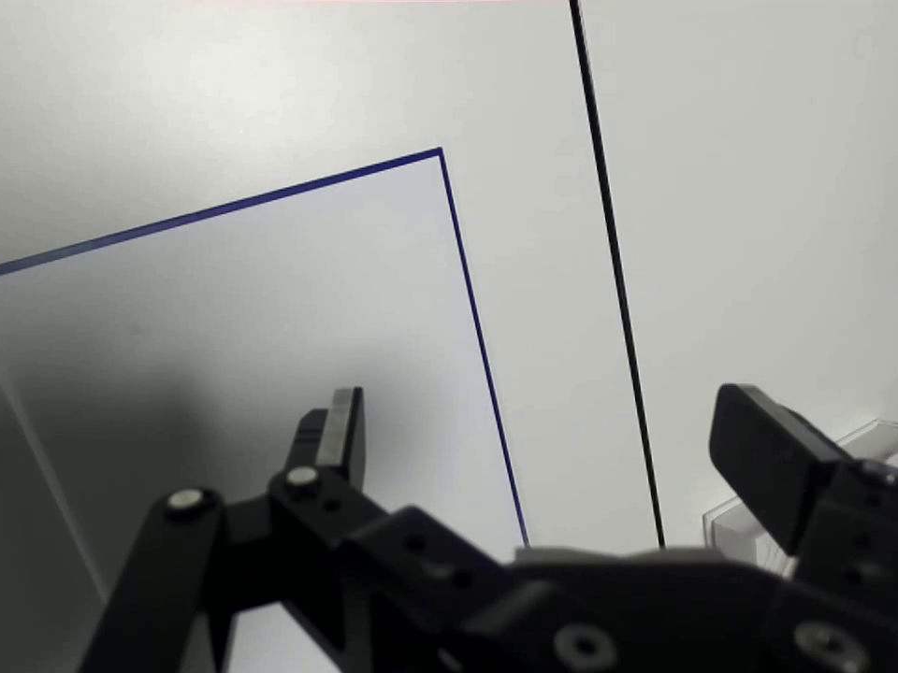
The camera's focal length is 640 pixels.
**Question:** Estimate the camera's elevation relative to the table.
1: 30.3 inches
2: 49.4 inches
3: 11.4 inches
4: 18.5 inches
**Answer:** 3

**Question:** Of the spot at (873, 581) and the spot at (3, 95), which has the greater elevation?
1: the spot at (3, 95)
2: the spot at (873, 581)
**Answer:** 2

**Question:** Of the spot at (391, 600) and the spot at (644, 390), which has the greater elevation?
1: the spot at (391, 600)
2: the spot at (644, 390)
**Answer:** 1

